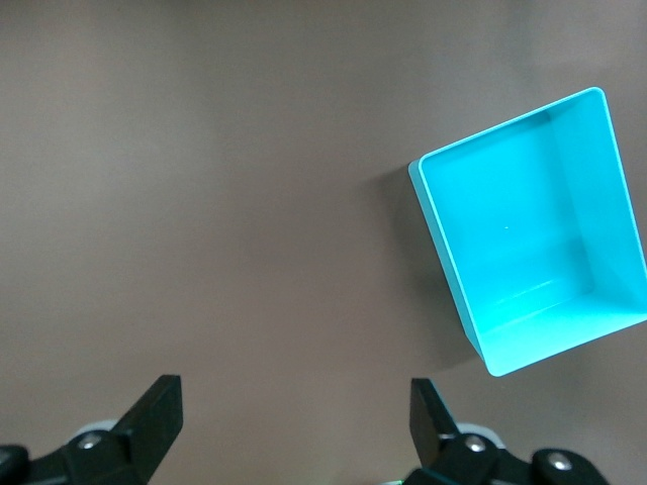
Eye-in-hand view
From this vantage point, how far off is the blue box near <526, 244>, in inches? Somewhere near 21.4in.
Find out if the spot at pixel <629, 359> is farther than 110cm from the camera no
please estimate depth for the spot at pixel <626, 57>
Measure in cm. 49.0cm from the camera.
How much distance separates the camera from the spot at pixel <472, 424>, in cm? About 56.1cm.
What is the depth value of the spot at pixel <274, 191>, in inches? I'd say 19.2in.
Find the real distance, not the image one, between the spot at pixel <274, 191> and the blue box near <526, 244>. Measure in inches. Roughly 13.9in.
